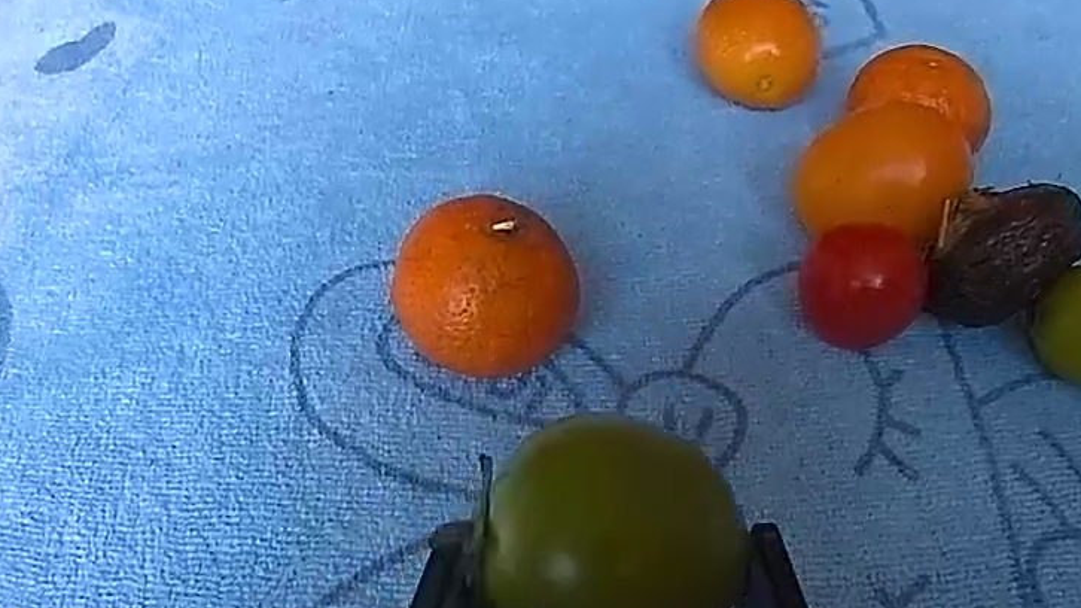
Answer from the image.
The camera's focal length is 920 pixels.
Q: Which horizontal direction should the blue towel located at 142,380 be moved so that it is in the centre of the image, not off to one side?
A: Right
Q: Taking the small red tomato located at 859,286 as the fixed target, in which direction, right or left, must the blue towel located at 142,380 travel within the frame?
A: Right
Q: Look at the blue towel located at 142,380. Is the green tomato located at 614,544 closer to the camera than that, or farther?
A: Closer
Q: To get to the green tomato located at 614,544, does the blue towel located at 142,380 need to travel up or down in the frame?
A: Down
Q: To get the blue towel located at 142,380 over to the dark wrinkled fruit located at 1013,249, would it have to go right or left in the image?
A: Right
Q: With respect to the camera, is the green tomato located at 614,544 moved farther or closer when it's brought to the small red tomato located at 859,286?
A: Farther
